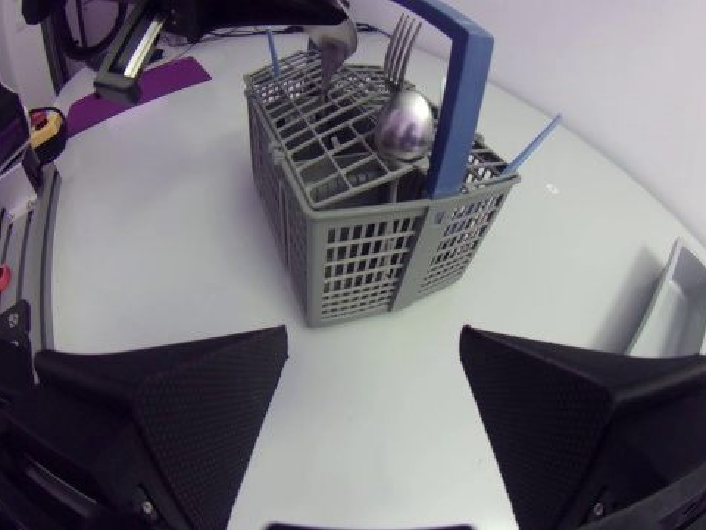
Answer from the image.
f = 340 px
point 603,221 distance from viewpoint:
370 millimeters.
lens-to-point 578,248 distance:
334 millimeters.
more distant: point 544,278 or point 264,504:
Point 544,278.
point 300,358 → point 544,278 length:
248 millimeters.
point 578,248 distance from point 264,504:
407 millimeters.
point 603,221 → point 512,321 length:
257 millimeters.
